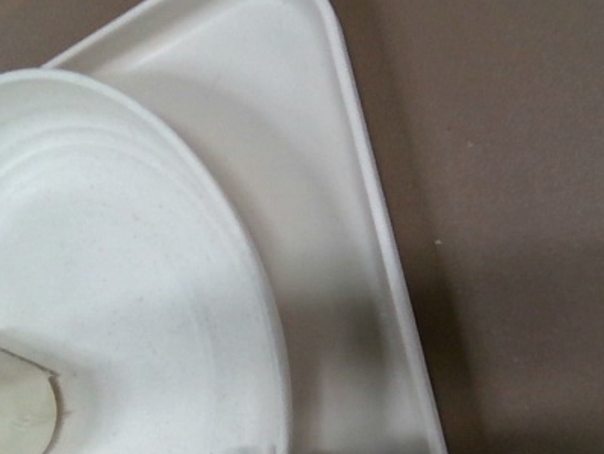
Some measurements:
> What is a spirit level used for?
A spirit level is used to check whether a surface is level or upright.
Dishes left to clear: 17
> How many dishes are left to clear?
There are 17 dishes left to clear.
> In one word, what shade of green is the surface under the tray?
Brown
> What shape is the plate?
The plate is round.
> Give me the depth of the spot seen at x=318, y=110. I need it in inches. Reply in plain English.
Judging by eye, the spot seen at x=318, y=110 is 6.6 inches from the camera.
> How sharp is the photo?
Somewhat soft and grainy
